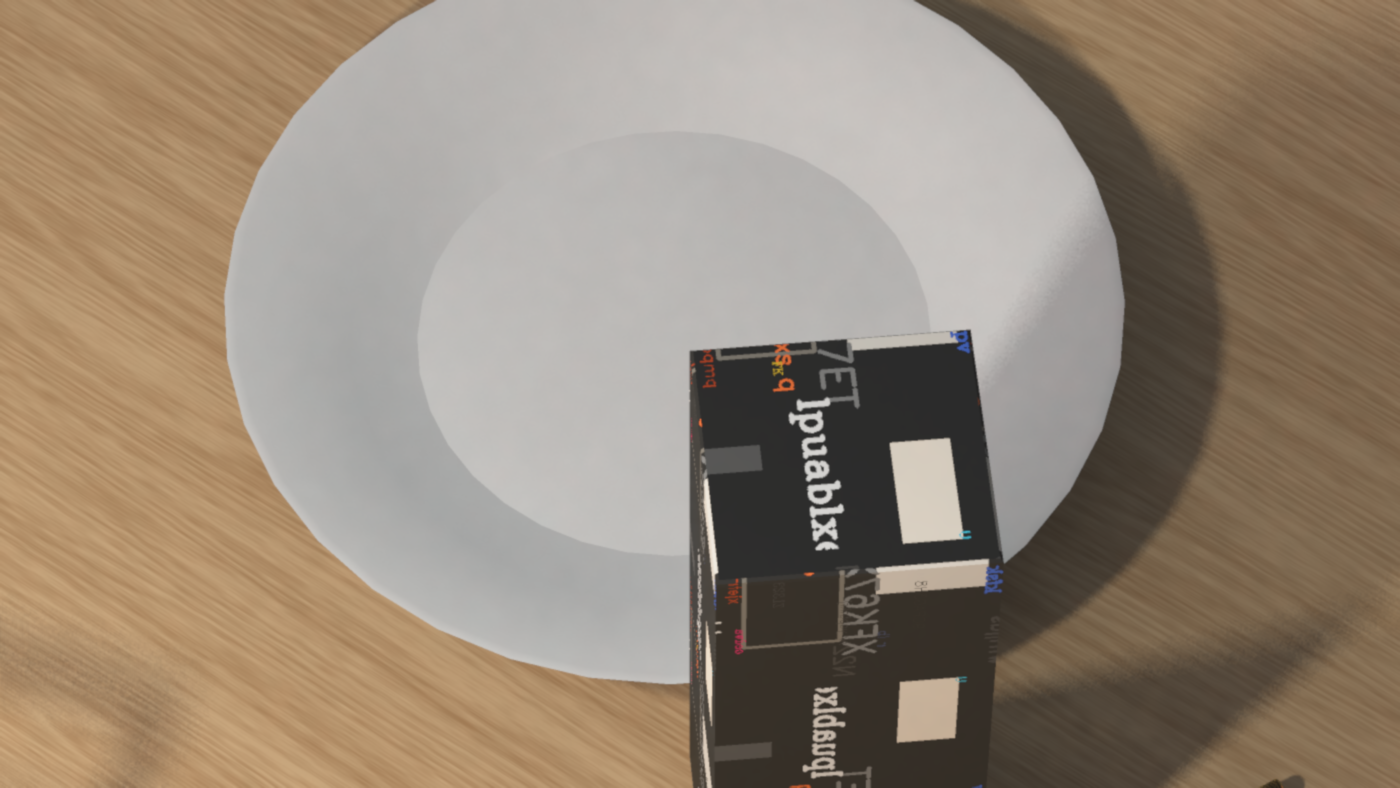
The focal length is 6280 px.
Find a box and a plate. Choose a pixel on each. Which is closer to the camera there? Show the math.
Box: pixel (842, 565), depth: about 154.2 cm
Plate: pixel (615, 234), depth: about 183.8 cm
Comparison: 154.2 < 183.8
Closer: box
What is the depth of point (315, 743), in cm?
174.7
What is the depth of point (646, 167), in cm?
185.2
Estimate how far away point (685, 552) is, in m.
1.78
